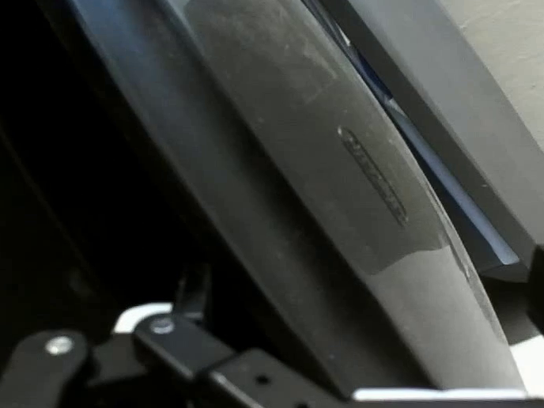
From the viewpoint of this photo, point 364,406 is 0.10 metres away.
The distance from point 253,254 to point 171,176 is 0.03 metres.
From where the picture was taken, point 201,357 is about 0.10 metres away.
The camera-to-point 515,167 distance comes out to 0.48 metres.
